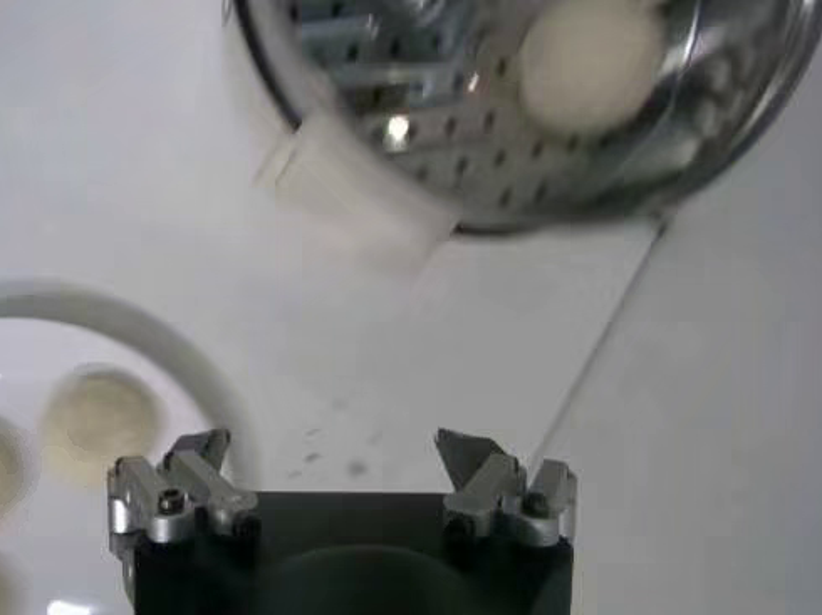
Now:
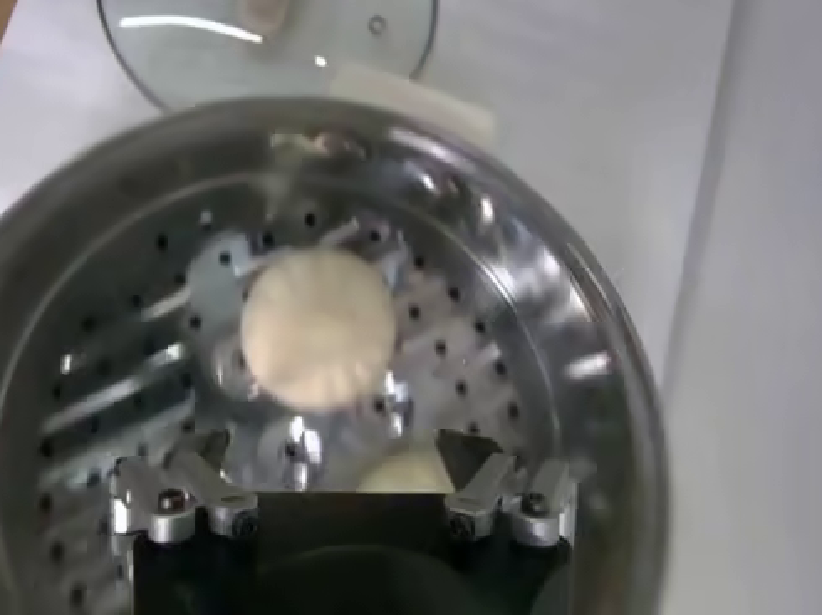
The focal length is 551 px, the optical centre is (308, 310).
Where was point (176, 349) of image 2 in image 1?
out of view
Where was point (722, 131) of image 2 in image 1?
out of view
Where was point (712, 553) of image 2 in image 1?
[727, 245]
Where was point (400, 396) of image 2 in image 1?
out of view
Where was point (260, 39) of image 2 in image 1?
out of view
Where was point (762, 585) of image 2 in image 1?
[753, 281]
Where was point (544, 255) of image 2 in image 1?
out of view
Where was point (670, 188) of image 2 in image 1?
out of view
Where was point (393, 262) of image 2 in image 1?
out of view
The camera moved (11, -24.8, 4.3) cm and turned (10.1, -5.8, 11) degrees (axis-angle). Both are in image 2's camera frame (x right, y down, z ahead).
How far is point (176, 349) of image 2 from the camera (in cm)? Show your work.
In image 1: out of view, so can't triangulate
Depth by eye ≈ 27.7 cm
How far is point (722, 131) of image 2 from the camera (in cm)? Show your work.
In image 1: out of view, so can't triangulate
Depth by eye ≈ 48.3 cm
